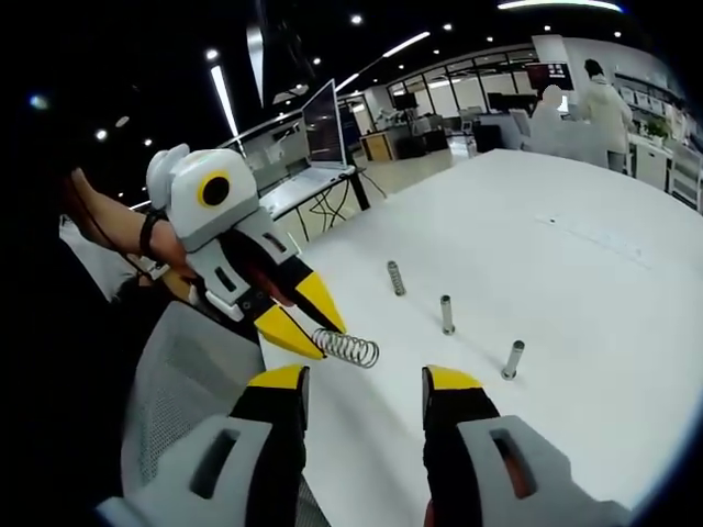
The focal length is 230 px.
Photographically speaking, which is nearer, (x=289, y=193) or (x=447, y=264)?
(x=447, y=264)

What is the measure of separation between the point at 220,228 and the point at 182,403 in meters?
0.222

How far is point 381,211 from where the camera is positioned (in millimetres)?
655

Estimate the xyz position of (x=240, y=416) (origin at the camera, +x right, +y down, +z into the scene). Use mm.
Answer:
(-43, 53, 62)

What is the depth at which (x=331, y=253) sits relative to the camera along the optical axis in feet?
1.804

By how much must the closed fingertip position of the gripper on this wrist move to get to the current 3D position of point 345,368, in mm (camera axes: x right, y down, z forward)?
(-23, 66, 155)

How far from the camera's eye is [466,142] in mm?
4347

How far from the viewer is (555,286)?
247 mm

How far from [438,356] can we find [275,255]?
0.688 feet

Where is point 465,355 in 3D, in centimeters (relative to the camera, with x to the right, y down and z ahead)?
(12.1, 10.0, 23.7)

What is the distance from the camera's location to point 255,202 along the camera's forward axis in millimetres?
176

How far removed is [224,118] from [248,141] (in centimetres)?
114.7

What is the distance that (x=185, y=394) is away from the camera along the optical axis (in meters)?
0.196

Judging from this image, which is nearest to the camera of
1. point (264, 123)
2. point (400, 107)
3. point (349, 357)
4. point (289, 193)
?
point (349, 357)

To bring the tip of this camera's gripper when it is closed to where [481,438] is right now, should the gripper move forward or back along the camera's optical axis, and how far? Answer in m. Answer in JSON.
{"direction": "back", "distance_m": 0.076}

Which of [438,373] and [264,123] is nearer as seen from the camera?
[438,373]

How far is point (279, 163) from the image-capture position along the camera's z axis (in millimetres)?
5309

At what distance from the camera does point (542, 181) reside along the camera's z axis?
19.61 inches

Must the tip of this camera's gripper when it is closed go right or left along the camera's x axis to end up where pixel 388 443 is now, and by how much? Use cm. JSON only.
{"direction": "right", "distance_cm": 2.4}

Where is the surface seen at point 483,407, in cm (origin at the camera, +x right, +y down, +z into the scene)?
(4.6, 5.2, 6.6)

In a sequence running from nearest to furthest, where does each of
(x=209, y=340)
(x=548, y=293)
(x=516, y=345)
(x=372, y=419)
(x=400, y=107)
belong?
(x=516, y=345), (x=372, y=419), (x=548, y=293), (x=209, y=340), (x=400, y=107)

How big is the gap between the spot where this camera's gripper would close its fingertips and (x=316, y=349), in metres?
0.036

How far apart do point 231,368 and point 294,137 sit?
6.236 m

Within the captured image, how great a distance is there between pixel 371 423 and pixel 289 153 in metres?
6.248

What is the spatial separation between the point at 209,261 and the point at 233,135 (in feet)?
22.010

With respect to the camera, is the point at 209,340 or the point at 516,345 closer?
the point at 516,345

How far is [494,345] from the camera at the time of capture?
0.229 metres
